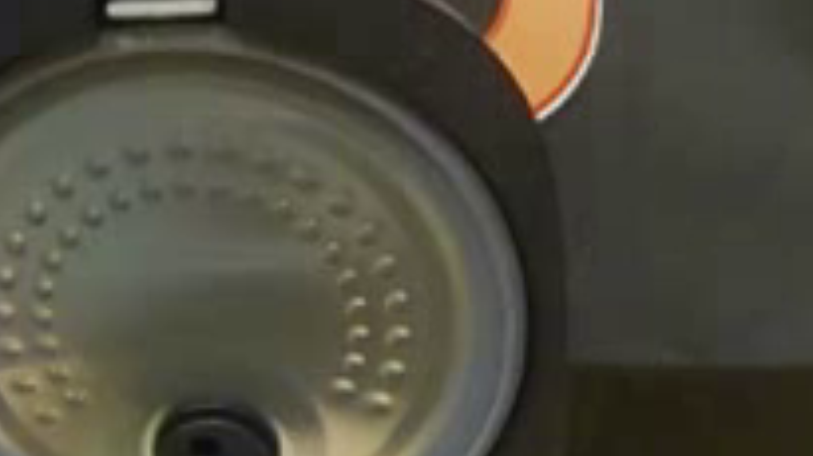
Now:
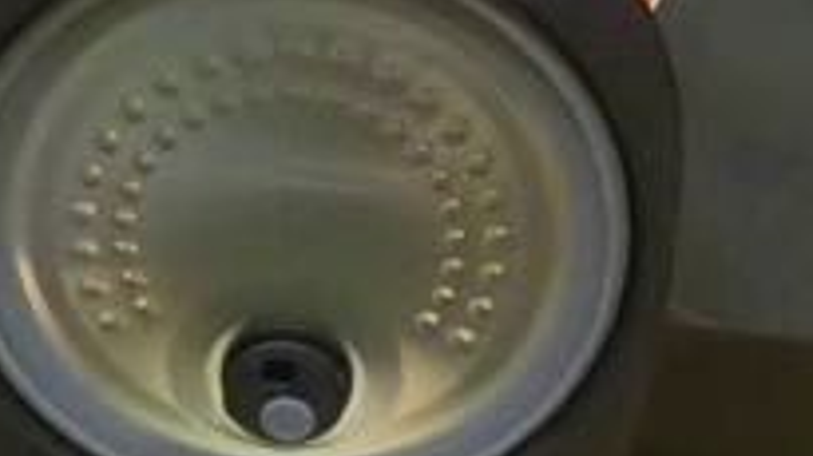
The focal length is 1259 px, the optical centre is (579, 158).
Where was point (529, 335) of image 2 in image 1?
[443, 394]
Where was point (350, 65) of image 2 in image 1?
[232, 152]
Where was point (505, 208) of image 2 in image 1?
[401, 273]
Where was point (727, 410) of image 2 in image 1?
[709, 442]
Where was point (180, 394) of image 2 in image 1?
out of view
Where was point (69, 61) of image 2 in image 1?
out of view
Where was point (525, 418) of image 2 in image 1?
out of view
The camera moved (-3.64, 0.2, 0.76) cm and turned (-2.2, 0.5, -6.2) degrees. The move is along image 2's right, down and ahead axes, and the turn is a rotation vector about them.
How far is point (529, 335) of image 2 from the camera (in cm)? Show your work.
In image 1: (443, 394)
Lens distortion: too large to triangulate
Depth by eye ~ 36.2 cm
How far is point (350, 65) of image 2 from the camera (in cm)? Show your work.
In image 1: (232, 152)
Lens distortion: too large to triangulate
Depth by eye ~ 32.5 cm
